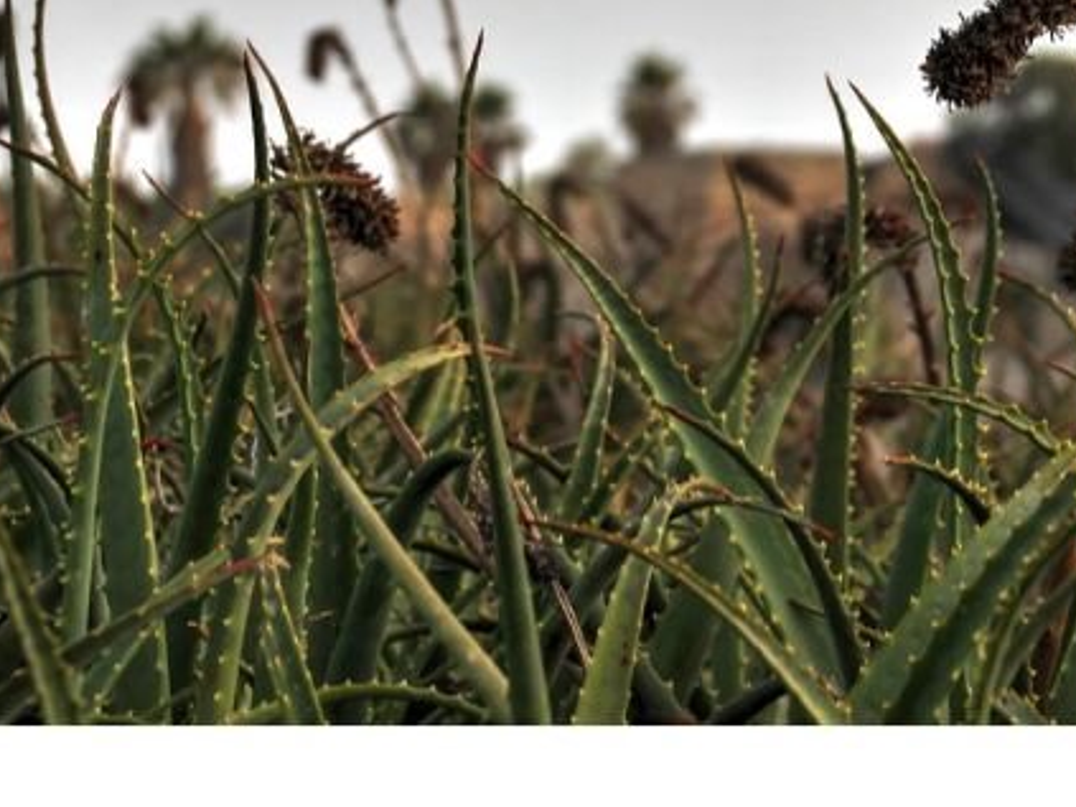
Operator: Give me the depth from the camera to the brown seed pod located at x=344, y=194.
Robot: Roughly 250 centimeters
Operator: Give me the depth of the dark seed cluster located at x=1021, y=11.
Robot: Roughly 230 centimeters
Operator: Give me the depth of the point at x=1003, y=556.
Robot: Roughly 208 centimeters
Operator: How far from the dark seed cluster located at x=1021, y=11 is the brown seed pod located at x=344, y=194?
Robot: Roughly 54 centimeters
